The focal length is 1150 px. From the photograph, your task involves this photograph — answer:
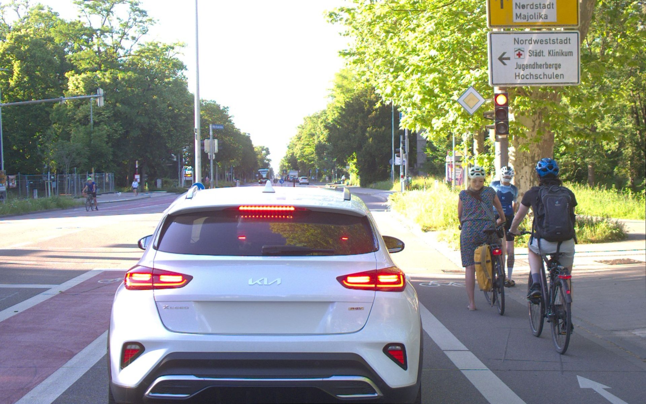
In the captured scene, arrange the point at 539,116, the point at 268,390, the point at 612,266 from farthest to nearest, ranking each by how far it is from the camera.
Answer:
1. the point at 539,116
2. the point at 612,266
3. the point at 268,390

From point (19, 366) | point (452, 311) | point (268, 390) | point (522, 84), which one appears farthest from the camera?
point (522, 84)

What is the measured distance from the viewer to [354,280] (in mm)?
6223

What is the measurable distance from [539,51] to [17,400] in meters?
16.1

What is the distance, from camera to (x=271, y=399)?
19.9 feet

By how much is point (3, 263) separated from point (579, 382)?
1346cm

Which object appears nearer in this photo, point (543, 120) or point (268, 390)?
point (268, 390)

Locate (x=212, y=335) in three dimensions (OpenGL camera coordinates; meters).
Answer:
(-0.58, -0.72, -6.13)

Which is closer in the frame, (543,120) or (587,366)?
(587,366)

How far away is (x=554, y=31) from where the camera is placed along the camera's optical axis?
22.2 m

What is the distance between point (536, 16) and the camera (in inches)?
874

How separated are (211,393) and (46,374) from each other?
3509 mm

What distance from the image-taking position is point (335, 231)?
6.55 m

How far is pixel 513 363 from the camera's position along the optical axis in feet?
32.6

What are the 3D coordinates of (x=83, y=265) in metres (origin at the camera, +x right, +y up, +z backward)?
(-4.18, -1.18, -20.32)

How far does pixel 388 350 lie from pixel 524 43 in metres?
16.8

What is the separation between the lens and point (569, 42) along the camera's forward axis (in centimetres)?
2228

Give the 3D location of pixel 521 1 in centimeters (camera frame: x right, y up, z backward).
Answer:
(386, 374, -2215)

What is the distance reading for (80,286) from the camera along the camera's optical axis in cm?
1640

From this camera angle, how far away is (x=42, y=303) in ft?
46.5

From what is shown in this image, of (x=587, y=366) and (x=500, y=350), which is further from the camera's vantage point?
(x=500, y=350)

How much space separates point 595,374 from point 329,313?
410 cm

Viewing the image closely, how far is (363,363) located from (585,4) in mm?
17577
